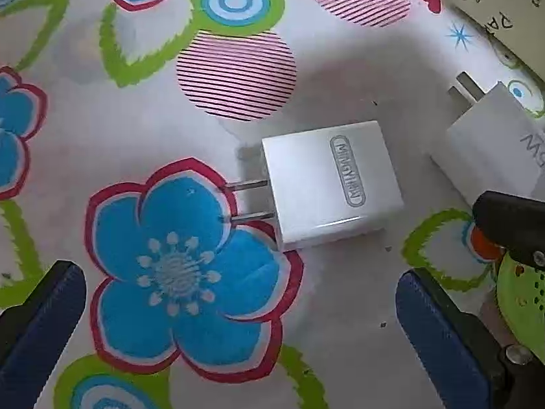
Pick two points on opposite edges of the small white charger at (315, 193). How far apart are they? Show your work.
Physical span: about 4.0 cm
Endpoints: (301, 132), (327, 241)
Apparent span = sqrt((327 - 301)^2 + (241 - 132)^2) = 112 px
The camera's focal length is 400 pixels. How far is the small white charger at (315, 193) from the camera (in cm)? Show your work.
Depth = focal length * physical span / apparent span = 400 * 4.0 / 112 = 14.3 cm
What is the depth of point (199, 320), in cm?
14.2
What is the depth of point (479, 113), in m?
0.14
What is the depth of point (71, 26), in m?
0.20
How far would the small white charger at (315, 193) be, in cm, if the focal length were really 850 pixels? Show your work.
Depth = focal length * physical span / apparent span = 850 * 4.0 / 112 = 30.4 cm
